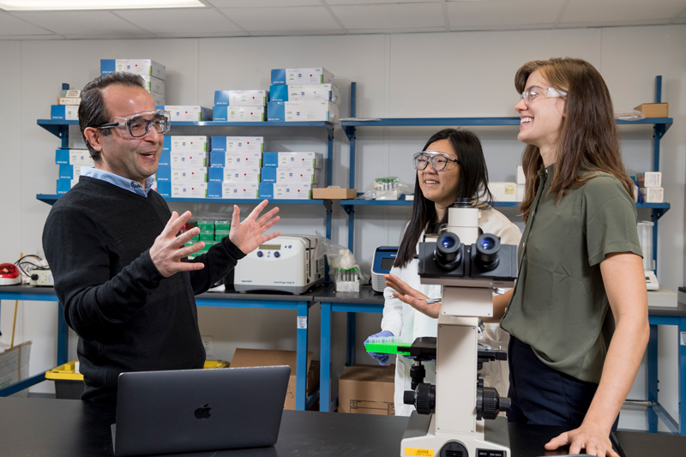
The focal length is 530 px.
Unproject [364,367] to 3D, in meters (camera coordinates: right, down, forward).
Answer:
(0.15, 0.92, 3.53)

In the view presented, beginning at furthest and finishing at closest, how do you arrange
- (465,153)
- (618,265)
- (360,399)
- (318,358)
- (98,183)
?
(318,358) > (360,399) > (465,153) > (98,183) > (618,265)

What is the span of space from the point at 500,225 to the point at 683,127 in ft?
7.65

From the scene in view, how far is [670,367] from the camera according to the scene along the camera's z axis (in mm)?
3473

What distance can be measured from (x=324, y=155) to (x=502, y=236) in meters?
2.15

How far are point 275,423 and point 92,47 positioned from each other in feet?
12.5

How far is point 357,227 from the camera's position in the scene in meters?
3.81

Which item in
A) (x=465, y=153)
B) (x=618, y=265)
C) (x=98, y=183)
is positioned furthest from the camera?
(x=465, y=153)

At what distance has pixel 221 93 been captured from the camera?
3574mm

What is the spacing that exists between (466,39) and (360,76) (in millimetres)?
760

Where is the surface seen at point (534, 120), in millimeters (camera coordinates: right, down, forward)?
(477, -269, 1324)

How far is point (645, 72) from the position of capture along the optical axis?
3.46 m

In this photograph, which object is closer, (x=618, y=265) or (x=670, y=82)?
(x=618, y=265)

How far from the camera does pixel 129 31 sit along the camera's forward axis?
3816 mm

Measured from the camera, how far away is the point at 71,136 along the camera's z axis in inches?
159

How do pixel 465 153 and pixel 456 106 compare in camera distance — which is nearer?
pixel 465 153

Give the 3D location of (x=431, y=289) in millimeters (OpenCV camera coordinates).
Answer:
(320, 219, 1918)

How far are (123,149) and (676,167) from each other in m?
3.38

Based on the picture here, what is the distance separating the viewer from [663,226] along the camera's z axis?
3.46m

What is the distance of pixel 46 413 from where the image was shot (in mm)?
1280

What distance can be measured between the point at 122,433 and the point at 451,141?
1560mm

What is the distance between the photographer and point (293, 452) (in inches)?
43.2

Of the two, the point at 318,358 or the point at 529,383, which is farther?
the point at 318,358
